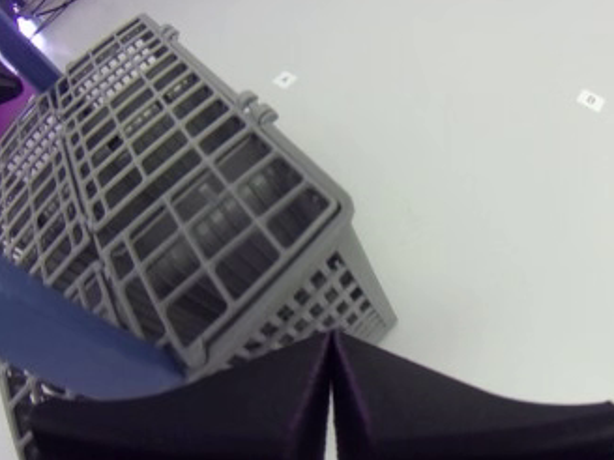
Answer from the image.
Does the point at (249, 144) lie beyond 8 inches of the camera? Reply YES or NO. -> NO
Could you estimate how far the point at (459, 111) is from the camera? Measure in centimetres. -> Estimated at 26.1 centimetres.
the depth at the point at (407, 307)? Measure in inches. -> 8.5 inches, roughly.
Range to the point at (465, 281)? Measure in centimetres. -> I'd estimate 21.1 centimetres.
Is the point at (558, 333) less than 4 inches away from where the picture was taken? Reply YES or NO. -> NO
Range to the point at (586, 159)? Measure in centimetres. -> I'd say 21.5 centimetres.
